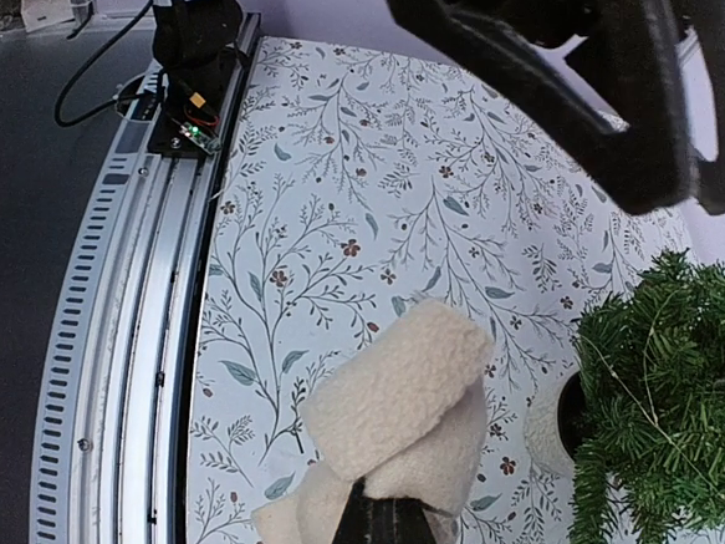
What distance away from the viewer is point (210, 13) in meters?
0.34

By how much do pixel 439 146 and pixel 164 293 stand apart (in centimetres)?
35.9

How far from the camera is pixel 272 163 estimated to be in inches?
17.35

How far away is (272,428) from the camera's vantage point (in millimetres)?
322

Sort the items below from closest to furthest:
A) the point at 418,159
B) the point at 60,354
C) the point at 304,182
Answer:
the point at 60,354 < the point at 304,182 < the point at 418,159

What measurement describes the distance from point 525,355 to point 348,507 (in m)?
0.36

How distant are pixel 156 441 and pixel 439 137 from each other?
459 millimetres

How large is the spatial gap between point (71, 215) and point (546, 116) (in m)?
0.44

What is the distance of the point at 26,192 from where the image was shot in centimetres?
36.1

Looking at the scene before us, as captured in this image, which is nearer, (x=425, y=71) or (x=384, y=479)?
(x=384, y=479)

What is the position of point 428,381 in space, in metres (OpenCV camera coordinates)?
(0.014, 0.023, 0.085)

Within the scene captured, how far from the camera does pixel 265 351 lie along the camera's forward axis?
1.148ft

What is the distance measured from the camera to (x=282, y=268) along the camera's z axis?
38.8 cm

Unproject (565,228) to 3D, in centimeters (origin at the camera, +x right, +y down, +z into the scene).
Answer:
(25.5, -5.5, 49.0)

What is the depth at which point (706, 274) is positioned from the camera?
0.676 feet

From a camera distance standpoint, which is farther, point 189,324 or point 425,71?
point 425,71

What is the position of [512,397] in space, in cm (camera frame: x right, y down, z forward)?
(14.3, 12.0, 37.5)

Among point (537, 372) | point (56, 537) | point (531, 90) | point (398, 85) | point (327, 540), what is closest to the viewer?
point (531, 90)

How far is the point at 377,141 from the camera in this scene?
487 mm

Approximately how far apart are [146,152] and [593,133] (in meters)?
0.46

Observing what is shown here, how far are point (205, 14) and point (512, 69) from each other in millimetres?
380

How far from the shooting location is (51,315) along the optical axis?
31.5cm

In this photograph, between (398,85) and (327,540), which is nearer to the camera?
(327,540)
